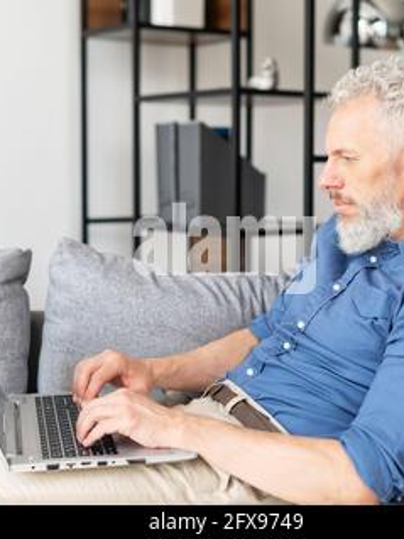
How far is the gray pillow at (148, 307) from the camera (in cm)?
259.2
